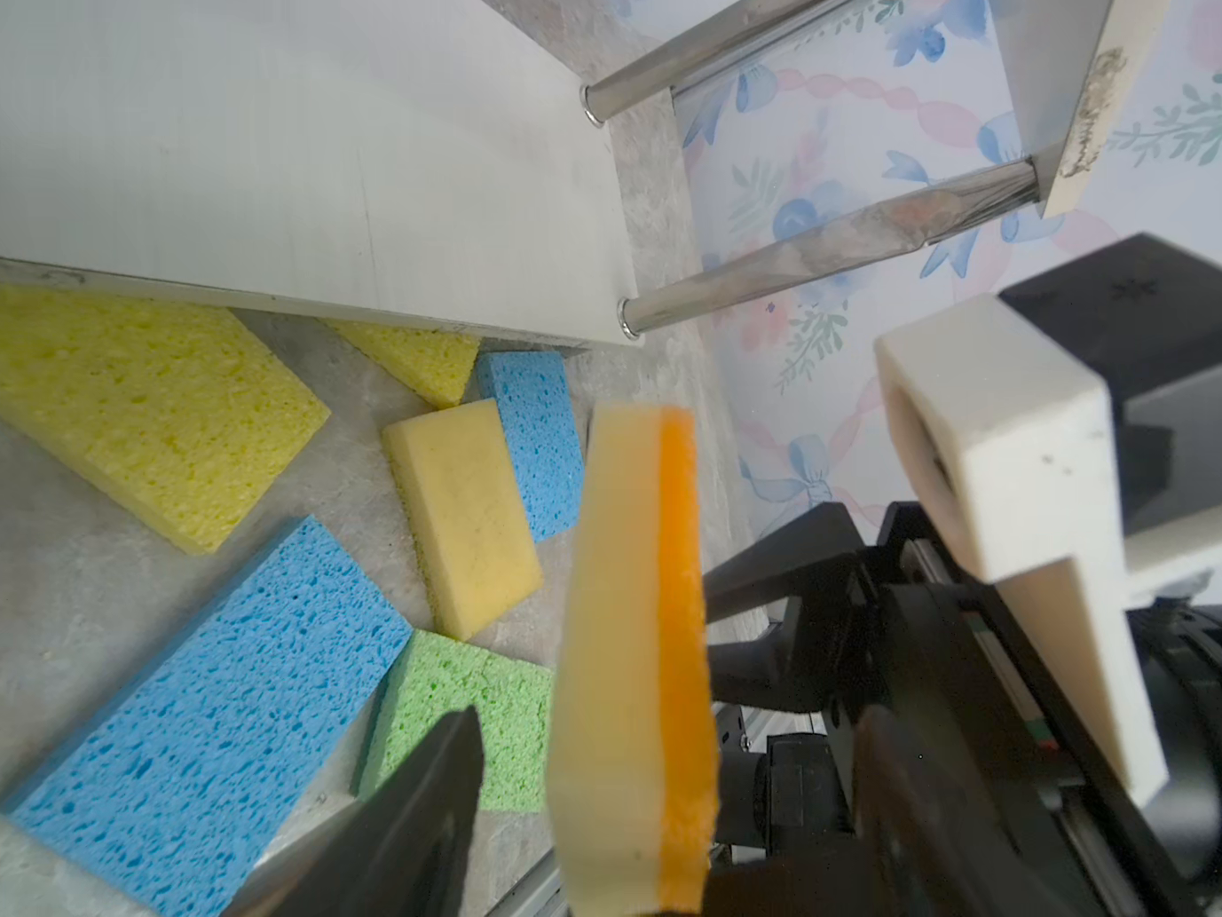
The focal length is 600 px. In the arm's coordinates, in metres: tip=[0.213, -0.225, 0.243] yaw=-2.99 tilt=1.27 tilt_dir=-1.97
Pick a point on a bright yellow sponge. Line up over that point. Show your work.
Bright yellow sponge: at (105, 396)
Where the gripper would land: (96, 729)
Error right in the image ≈ -0.034 m
Error up in the image ≈ 0.098 m
Image right, in the arm's axes = (cos(yaw), sin(yaw)) = (cos(-2.99), sin(-2.99)) = (-0.989, -0.151)
Image up, in the arm's axes = (-sin(yaw), cos(yaw)) = (0.151, -0.989)
Move = error right × image right + error up × image up = -0.034 × (-0.989, -0.151) + 0.098 × (0.151, -0.989) = (0.048, -0.092) m
Target = tip + move = (0.213, -0.225) + (0.048, -0.092) = (0.261, -0.317) m
Length of the move = √(0.048² + (-0.092)²) = 0.104 m
Lined up to begin with (within 0.02 m)? 0.104 ≥ 0.02, so no
